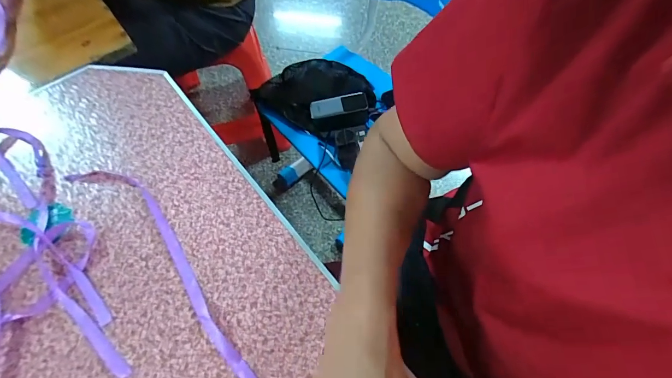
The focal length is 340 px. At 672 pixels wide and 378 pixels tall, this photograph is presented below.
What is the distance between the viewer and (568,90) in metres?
0.167

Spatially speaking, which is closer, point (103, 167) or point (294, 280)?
point (294, 280)

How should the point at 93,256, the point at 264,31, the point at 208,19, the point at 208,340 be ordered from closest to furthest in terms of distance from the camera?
the point at 208,340 → the point at 93,256 → the point at 208,19 → the point at 264,31

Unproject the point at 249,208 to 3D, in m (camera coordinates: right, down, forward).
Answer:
(-0.086, 0.020, 0.342)

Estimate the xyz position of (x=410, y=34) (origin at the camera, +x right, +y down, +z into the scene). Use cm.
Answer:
(32.7, -67.9, 150.7)

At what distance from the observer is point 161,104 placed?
403 millimetres

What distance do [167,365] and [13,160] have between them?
278 mm

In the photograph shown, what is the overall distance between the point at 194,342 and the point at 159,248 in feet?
0.309

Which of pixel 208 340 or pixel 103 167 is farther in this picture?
pixel 103 167

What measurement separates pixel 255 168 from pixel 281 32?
0.740 metres

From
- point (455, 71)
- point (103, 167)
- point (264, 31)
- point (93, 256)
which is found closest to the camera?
point (455, 71)

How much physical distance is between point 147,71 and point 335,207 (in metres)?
0.787

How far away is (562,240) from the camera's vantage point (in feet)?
0.640

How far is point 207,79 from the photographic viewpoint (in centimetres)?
141.0

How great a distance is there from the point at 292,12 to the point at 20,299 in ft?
5.899

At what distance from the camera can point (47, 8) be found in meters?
0.472

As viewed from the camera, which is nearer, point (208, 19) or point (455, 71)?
point (455, 71)

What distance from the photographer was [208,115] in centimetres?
136.2

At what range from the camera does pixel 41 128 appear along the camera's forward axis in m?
0.382

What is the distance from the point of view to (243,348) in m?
0.286

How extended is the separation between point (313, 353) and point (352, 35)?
1.554 meters

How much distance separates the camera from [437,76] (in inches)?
10.41

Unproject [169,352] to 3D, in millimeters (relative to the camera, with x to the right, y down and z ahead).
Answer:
(-138, 135, 284)
